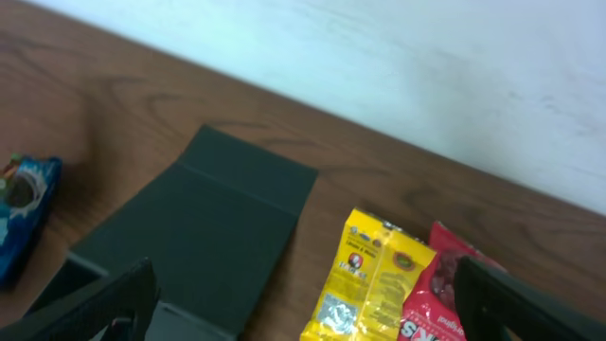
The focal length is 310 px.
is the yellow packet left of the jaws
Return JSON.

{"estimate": false}

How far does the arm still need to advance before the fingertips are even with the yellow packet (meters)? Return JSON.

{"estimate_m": 0.226}

